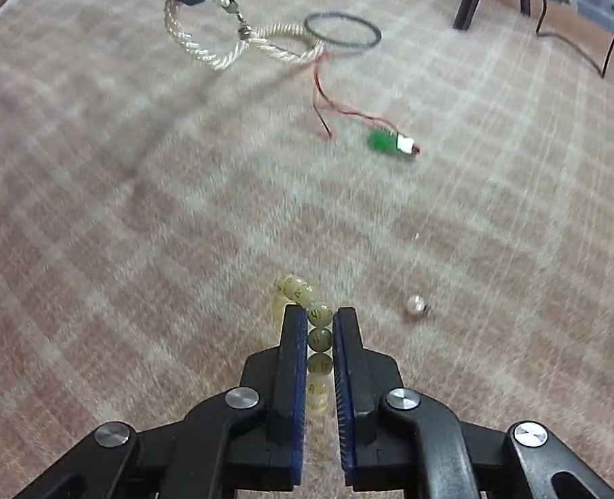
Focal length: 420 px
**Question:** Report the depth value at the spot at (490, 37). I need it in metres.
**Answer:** Approximately 0.352 metres.

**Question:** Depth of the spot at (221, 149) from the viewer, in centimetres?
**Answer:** Its depth is about 24.9 centimetres.

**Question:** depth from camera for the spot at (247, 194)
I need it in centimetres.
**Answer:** The depth is 23.1 centimetres.

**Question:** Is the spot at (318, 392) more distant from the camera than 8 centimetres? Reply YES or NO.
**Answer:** YES

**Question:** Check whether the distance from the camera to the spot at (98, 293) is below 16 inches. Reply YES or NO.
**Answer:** YES

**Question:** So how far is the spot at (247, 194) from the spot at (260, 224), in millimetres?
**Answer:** They're about 21 millimetres apart.

